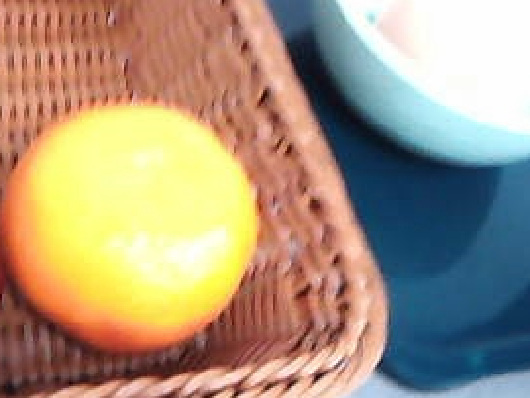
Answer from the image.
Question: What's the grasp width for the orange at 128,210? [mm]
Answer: approx. 73 mm

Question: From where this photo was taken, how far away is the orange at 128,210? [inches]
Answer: approx. 9.7 in

